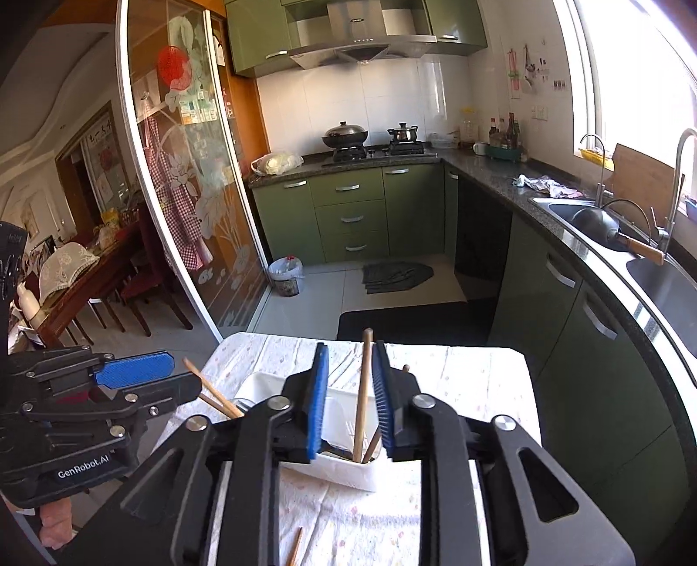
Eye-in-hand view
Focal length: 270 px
pixel (334, 85) z distance from camera (m): 1.65
pixel (298, 446) z distance from camera (m): 0.06
pixel (188, 82) z distance from camera (m): 0.90
pixel (502, 156) z distance from camera (m): 1.30
pixel (152, 132) z distance from camera (m): 0.75
